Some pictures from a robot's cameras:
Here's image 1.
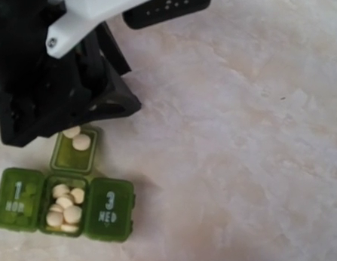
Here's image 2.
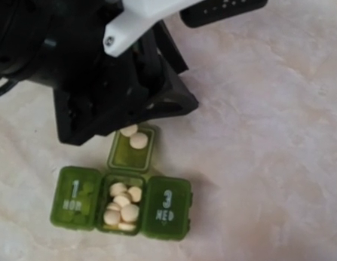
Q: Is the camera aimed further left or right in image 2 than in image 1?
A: left
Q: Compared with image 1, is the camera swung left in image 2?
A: yes
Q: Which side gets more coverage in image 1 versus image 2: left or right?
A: right
